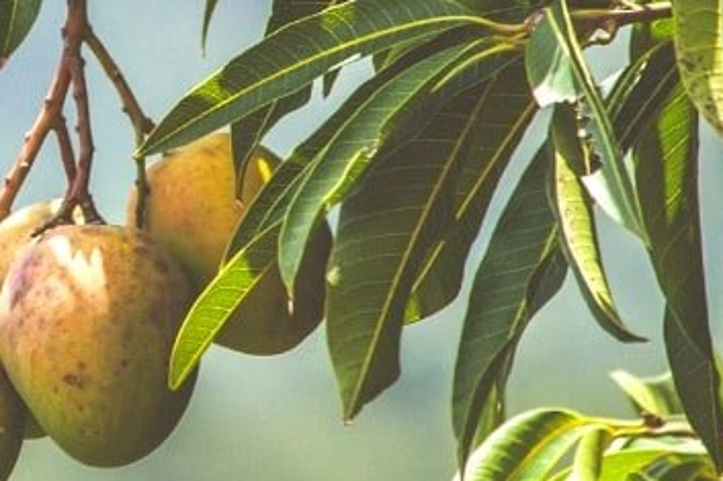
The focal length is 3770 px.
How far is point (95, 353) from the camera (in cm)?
150.1
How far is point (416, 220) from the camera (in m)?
1.496
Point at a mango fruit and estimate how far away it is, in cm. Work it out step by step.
Position in the image: (95, 338)
Edges: (74, 224), (117, 463)
Size in the image = √((117 − 74)² + (463 − 224)²) = 243 px
True size ≈ 9.8 cm
Depth = focal length × true size / size in the image = 3770 × 9.8 / 243 = 152.0 cm
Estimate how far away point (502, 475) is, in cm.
153.6
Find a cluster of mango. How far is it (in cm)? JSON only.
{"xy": [60, 344], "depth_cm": 150.3}
